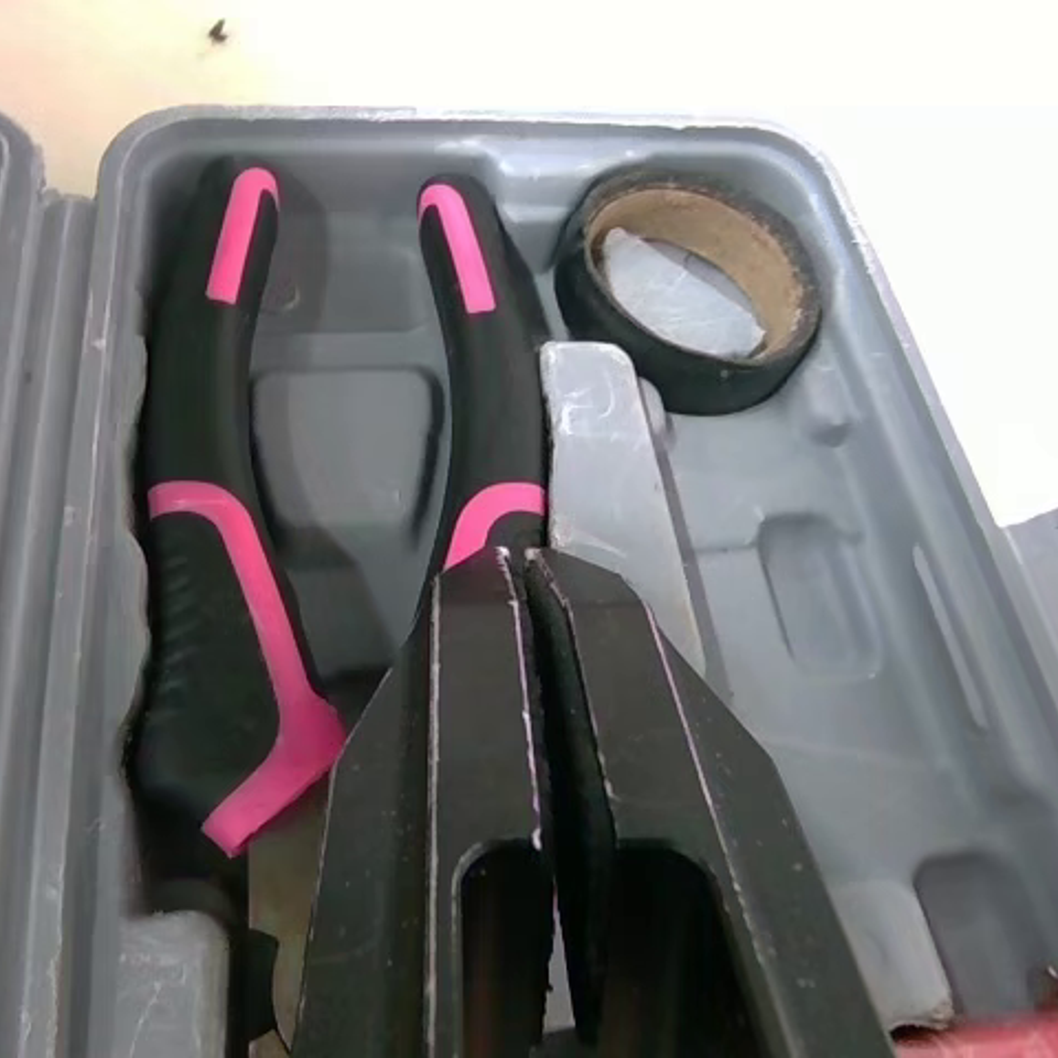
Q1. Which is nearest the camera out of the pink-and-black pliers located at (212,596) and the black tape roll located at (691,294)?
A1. The pink-and-black pliers, I think.

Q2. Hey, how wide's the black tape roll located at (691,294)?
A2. Close to 1.6 inches.

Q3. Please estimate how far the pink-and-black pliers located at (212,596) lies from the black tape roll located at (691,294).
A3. Roughly 3.4 inches in a straight line.

